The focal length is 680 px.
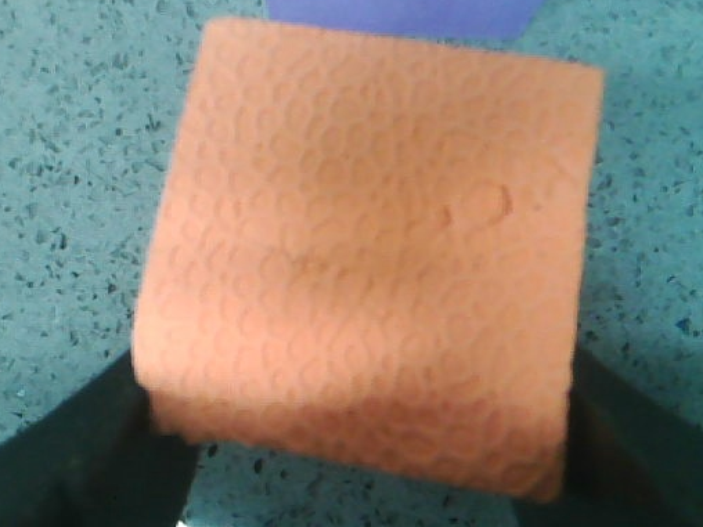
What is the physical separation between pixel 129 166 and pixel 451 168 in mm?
94

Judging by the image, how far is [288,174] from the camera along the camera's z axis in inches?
3.73

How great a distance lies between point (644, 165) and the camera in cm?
16.1

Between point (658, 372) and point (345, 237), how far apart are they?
99mm

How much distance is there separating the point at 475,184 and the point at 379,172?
0.013 meters

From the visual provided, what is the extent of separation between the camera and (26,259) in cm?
15.6

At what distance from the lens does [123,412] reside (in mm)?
85

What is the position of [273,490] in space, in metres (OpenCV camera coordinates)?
(-0.017, 0.049, 0.153)

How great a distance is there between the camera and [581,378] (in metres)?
0.092

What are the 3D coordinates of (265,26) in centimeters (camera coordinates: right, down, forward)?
(-1.3, -3.6, 10.0)

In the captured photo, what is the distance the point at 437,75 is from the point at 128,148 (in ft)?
0.296

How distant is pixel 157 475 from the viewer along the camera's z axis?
0.096 meters

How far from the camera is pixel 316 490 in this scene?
0.503ft

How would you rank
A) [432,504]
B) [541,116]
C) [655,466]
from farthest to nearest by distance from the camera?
[432,504]
[541,116]
[655,466]

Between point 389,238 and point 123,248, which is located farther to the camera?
point 123,248

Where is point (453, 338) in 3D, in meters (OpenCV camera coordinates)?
(0.013, 0.010, 0.089)

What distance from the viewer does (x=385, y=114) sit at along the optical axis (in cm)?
9.6

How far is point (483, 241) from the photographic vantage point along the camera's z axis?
0.091m

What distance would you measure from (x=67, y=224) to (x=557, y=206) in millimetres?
114

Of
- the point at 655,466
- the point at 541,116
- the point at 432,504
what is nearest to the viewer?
the point at 655,466

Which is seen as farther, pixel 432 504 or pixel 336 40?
pixel 432 504

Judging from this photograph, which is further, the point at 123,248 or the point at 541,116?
the point at 123,248

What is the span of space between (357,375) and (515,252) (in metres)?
0.027
